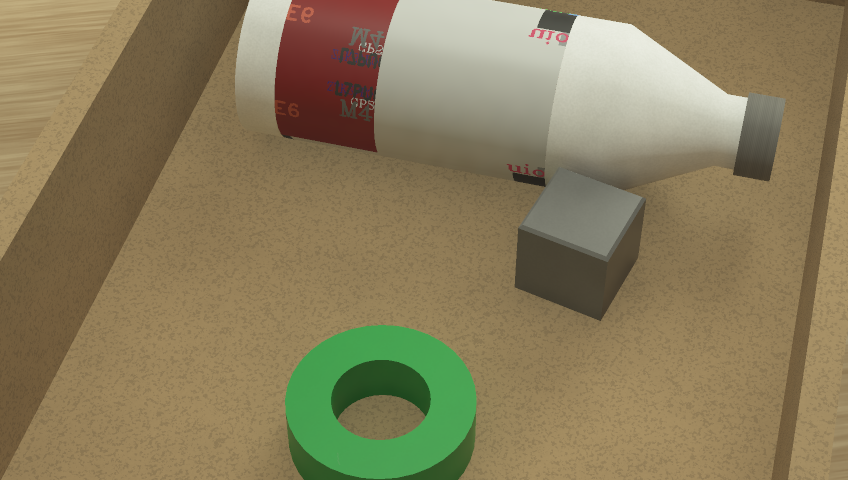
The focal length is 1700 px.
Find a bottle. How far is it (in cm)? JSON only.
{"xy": [493, 91], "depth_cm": 59.1}
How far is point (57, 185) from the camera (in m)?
0.54
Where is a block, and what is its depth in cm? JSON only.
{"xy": [579, 243], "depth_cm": 56.9}
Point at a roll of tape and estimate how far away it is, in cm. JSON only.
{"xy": [375, 373], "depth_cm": 55.9}
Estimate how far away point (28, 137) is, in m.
0.66
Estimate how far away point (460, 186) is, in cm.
63.3
